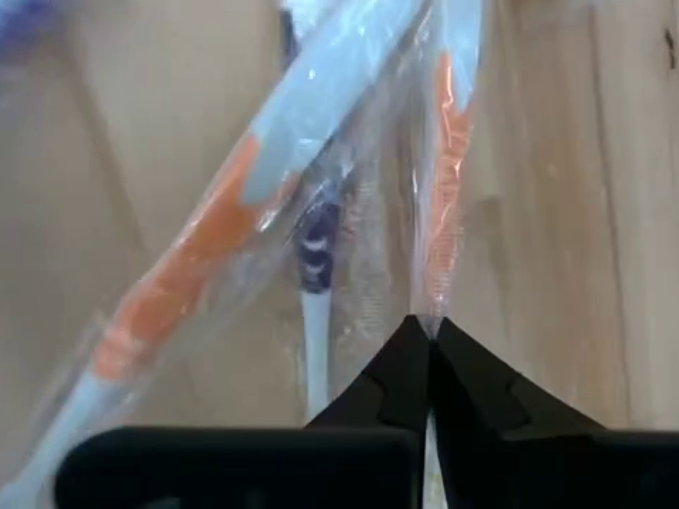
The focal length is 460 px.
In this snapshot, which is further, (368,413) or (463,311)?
(463,311)

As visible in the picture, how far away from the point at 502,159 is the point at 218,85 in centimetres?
7.1

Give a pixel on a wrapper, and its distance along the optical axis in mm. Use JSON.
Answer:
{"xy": [429, 212], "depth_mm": 116}

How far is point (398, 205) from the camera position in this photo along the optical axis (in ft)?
0.378

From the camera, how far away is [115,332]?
10.7 cm

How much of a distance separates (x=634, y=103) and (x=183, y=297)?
0.421 feet

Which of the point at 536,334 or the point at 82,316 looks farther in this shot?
the point at 536,334

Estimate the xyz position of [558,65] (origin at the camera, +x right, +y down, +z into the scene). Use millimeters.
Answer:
(57, -49, 114)

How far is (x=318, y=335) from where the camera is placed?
11.7cm

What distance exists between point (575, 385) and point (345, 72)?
110mm

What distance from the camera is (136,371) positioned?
0.360ft

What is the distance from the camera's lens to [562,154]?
11.8 cm

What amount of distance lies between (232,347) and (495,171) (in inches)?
3.12

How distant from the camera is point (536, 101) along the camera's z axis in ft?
0.375

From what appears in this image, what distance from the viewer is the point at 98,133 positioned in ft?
0.328

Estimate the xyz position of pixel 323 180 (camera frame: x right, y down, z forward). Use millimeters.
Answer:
(-4, -18, 111)

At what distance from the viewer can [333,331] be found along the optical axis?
0.118 meters
